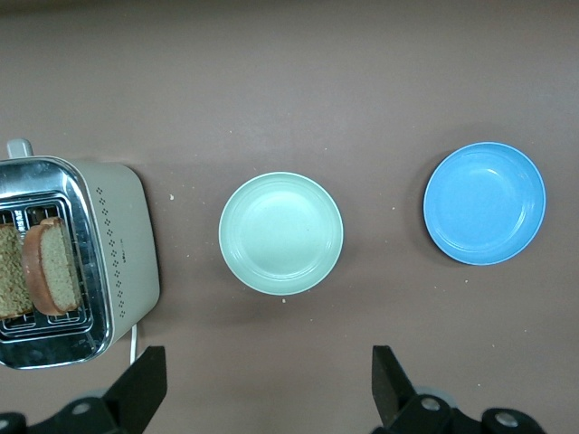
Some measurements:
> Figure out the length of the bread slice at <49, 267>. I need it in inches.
4.0
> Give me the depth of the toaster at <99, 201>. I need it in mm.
426
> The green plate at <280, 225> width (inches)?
7.8
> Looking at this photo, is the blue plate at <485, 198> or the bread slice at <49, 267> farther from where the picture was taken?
blue plate
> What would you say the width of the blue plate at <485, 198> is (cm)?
19.5
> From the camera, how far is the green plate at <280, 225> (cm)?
57.7
